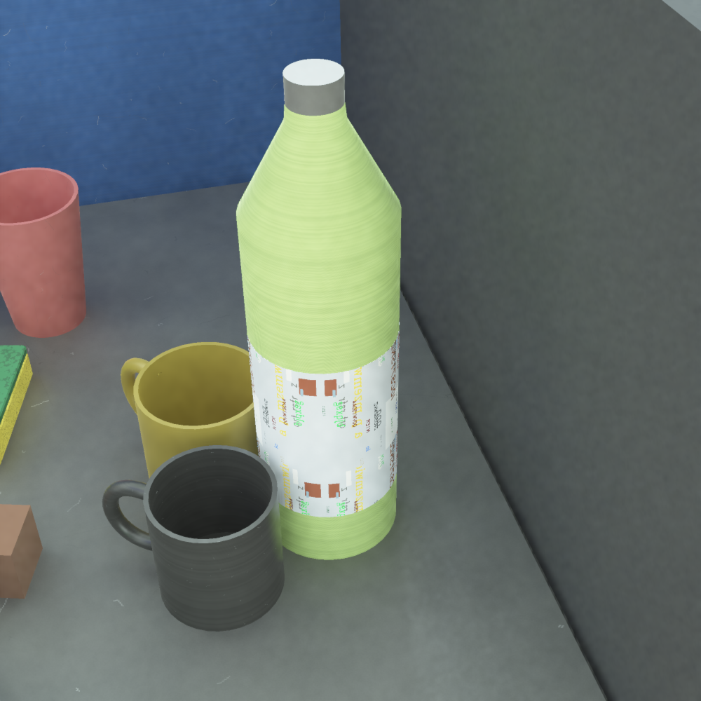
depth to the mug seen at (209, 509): 698mm.
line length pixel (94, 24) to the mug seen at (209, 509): 472mm.
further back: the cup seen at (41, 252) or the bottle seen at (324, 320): The cup.
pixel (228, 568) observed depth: 624mm.
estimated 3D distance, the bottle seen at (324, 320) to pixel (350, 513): 152mm.
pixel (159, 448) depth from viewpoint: 695mm.
